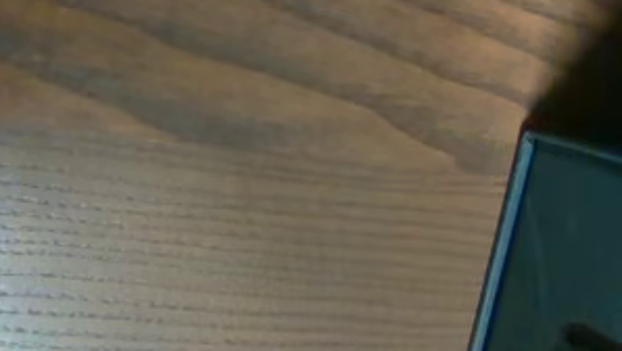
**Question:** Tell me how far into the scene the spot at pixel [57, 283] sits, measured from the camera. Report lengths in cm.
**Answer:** 15.4 cm.

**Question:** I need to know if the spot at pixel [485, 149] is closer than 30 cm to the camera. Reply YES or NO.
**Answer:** YES.

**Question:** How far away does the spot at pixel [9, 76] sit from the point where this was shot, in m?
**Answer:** 0.135 m.

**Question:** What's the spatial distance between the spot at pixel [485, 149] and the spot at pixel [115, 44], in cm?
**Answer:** 11.0 cm.

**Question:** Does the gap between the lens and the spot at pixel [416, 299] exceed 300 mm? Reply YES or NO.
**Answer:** NO.

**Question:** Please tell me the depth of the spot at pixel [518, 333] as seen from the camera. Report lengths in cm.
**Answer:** 20.8 cm.

